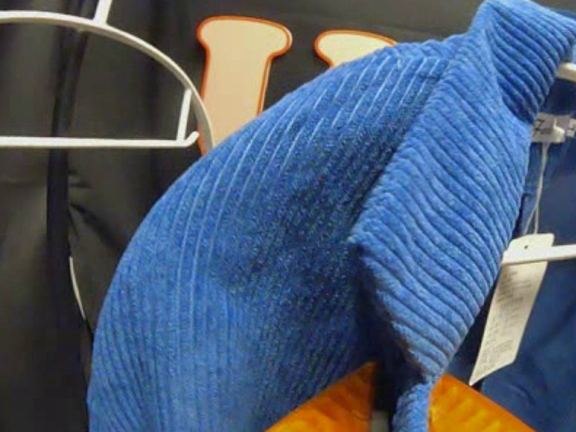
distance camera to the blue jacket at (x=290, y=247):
0.143 m.
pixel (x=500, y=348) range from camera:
0.220 m.
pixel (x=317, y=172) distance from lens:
0.138 m.
